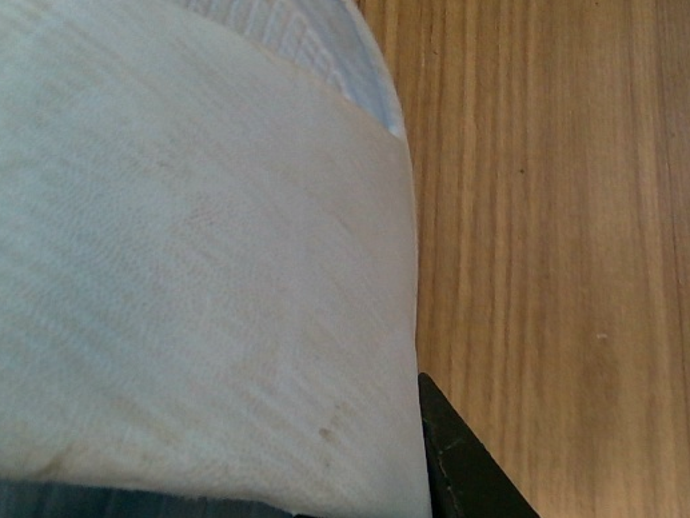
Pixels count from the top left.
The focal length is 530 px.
pixel (x=493, y=290) observed depth:
0.15 m
pixel (x=590, y=282) to pixel (x=204, y=174) depth separation:
0.09 m
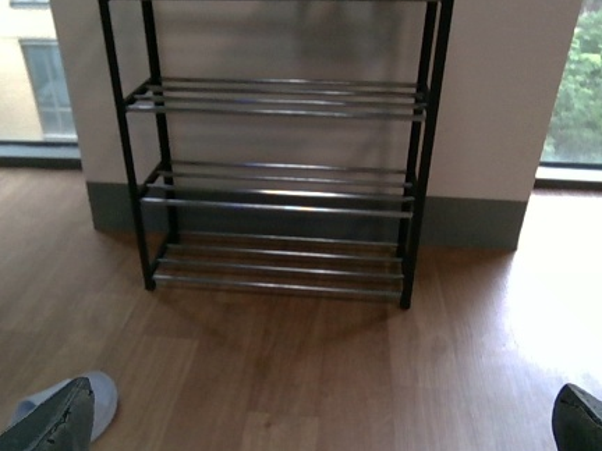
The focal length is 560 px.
pixel (x=347, y=325) observed depth:
0.94 m
pixel (x=567, y=139) to pixel (x=158, y=180) depth separation:
0.29 m
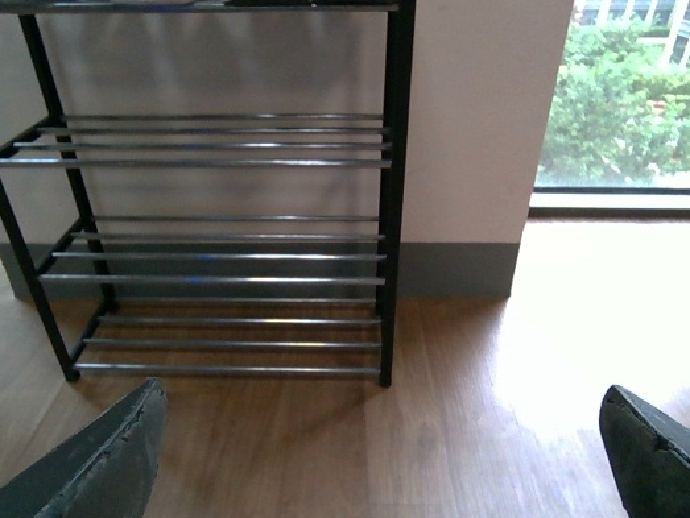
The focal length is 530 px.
pixel (x=610, y=276) observed depth:
1.08 m
pixel (x=321, y=326) to pixel (x=338, y=4) depth separation:
0.38 m
